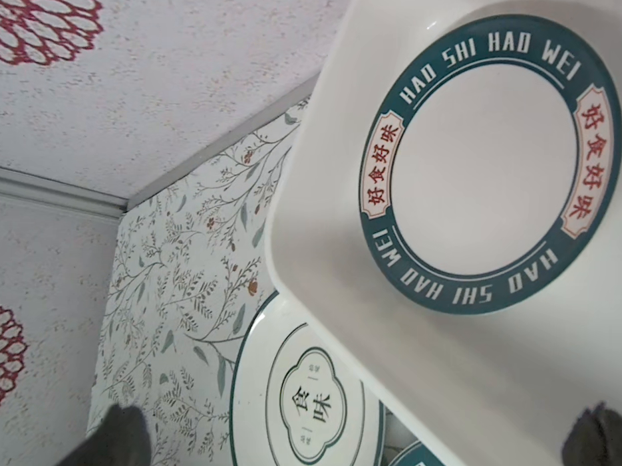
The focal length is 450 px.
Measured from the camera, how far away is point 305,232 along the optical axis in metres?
0.353

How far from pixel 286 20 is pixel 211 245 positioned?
0.860 feet

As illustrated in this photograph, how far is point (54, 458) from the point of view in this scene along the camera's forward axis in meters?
0.756

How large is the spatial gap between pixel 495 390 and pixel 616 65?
190mm

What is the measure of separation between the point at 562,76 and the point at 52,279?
31.46 inches

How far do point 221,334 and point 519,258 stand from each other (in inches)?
13.64

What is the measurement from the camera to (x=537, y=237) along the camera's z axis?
0.244m

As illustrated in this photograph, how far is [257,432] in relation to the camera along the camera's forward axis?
418 mm

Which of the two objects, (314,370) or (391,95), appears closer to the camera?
(391,95)

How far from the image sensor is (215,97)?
0.561 m

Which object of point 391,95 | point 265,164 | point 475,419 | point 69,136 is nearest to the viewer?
point 475,419

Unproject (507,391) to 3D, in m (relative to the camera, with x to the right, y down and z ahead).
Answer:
(0.114, 0.084, 0.252)

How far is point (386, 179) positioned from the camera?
1.098 feet

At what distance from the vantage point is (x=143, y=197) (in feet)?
2.616

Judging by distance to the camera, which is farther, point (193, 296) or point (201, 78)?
point (193, 296)

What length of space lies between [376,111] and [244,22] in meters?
0.181

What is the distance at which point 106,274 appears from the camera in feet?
2.793

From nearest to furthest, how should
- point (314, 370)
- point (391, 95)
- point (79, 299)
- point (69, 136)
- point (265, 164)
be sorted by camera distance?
1. point (391, 95)
2. point (314, 370)
3. point (265, 164)
4. point (69, 136)
5. point (79, 299)

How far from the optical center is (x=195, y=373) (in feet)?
1.731

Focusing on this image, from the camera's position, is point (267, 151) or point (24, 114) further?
point (24, 114)

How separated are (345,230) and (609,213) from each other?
19.2cm

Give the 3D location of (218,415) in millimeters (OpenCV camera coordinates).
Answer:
(-87, 166, 481)

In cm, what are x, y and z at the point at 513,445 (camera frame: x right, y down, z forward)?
(10.4, 9.9, 22.5)
